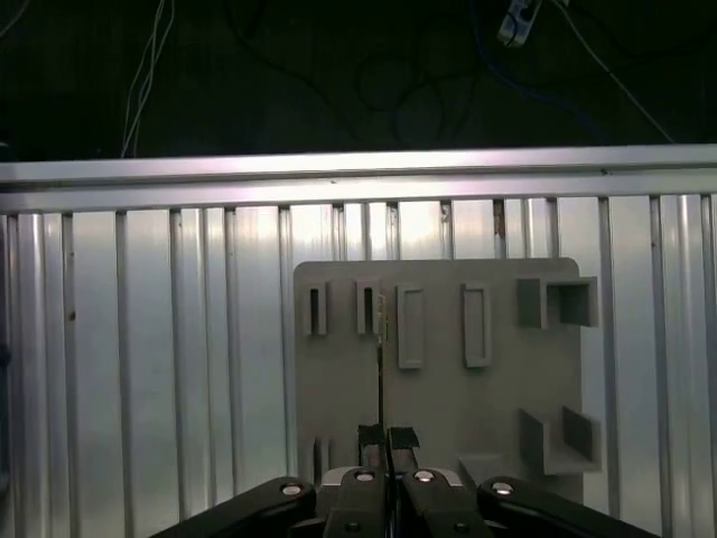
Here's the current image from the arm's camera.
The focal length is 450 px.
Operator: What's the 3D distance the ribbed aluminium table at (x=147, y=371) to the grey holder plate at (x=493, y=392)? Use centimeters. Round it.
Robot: 25 cm
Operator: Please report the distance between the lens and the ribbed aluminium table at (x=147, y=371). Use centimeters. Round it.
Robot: 32 cm
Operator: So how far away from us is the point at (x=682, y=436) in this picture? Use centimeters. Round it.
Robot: 33 cm
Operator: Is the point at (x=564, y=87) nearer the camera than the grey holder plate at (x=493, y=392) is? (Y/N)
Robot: N
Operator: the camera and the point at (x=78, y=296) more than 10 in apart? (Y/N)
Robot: Y
